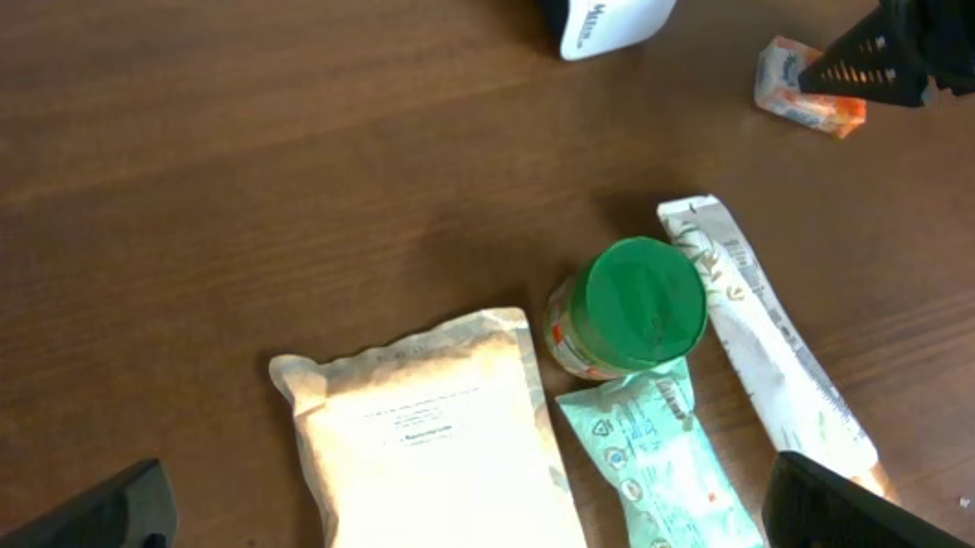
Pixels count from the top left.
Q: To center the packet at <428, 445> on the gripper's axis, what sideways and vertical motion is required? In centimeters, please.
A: left by 2.4 centimeters, down by 15.2 centimeters
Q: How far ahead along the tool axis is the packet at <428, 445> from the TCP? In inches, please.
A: roughly 7.1 inches
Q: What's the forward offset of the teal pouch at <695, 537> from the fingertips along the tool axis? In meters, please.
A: roughly 0.156 meters
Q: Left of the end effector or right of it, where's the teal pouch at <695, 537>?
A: right
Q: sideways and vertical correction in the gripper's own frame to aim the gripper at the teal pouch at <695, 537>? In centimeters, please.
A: right by 12.1 centimeters, down by 19.5 centimeters
